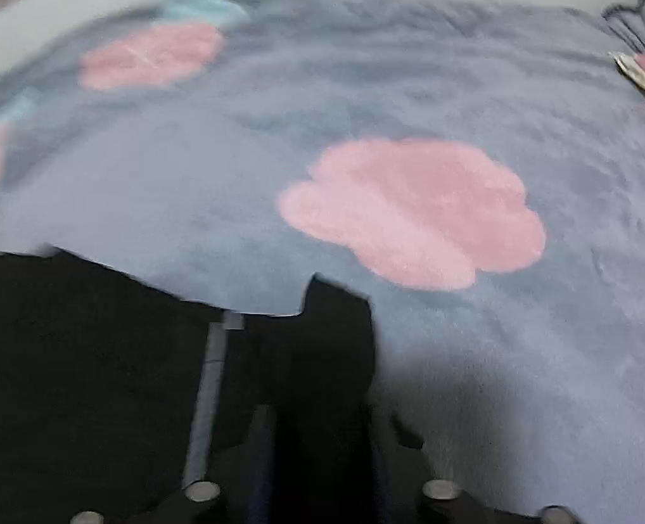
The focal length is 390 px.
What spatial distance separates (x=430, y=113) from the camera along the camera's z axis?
302 millimetres

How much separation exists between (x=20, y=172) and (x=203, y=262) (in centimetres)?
29.6

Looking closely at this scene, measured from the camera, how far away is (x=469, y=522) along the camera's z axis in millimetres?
60

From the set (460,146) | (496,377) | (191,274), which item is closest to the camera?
(496,377)

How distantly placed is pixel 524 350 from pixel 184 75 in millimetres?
443

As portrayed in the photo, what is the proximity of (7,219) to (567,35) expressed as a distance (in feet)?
2.254

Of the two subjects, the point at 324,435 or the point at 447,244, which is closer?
the point at 324,435

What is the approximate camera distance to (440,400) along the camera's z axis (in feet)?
0.515

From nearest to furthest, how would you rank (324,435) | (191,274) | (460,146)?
1. (324,435)
2. (191,274)
3. (460,146)

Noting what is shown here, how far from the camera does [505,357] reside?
6.56 inches

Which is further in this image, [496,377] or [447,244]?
[447,244]

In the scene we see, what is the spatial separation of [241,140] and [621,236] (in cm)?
29.2

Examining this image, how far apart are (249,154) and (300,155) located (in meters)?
0.039

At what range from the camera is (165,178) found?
10.68 inches

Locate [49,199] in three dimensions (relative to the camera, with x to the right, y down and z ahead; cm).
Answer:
(-23.9, -6.4, 27.8)

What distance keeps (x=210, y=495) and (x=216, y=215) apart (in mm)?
194

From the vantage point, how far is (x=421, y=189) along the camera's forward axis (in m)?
0.243

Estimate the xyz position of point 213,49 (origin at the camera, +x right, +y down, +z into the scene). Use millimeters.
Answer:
(-138, -281, 436)

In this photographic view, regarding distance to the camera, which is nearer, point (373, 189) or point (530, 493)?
point (530, 493)

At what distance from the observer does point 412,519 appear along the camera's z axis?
0.067 meters

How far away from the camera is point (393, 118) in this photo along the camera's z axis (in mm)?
300

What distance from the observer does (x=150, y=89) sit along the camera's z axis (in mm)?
391

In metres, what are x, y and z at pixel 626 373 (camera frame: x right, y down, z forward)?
(0.161, 0.052, 0.151)
